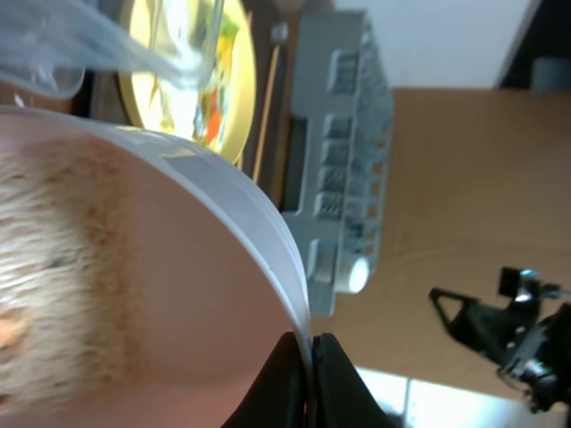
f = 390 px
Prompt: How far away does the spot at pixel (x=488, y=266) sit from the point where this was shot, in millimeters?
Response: 987

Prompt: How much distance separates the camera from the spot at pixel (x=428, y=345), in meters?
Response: 1.030

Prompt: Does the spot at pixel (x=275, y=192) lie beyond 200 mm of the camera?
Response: Yes

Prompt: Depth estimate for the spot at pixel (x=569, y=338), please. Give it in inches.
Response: 18.4

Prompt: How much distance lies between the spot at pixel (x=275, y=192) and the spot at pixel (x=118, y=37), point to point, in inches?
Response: 13.9

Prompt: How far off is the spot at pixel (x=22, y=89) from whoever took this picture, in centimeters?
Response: 21.4

